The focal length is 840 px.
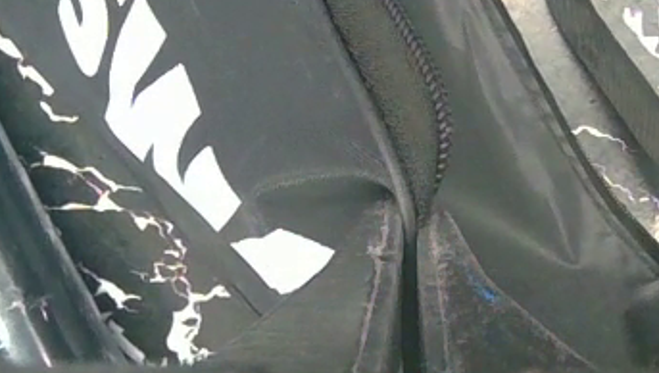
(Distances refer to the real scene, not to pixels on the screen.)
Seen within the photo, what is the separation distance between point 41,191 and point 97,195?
0.094ft

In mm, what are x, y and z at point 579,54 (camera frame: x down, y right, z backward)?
(-59, 113, -362)

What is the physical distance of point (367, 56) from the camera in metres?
0.154

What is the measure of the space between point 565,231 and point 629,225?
28 mm

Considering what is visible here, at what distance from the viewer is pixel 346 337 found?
87 mm

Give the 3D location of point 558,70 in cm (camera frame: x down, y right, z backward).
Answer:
(-5.2, 10.3, -36.5)

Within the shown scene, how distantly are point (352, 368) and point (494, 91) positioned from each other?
0.244m

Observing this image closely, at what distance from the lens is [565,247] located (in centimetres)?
30.0

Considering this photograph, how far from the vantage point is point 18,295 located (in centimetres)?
36.3

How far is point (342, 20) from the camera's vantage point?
0.532 ft

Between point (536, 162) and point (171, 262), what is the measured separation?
0.619ft

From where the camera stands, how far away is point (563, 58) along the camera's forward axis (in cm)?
36.4

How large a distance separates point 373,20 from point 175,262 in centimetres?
27.2

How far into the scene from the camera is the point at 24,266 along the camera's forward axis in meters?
0.369

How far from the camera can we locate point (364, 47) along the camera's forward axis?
0.512 ft

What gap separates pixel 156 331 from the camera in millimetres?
413

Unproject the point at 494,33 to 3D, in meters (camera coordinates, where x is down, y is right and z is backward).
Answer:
(-0.059, 0.064, -0.315)

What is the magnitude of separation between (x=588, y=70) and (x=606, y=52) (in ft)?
0.036
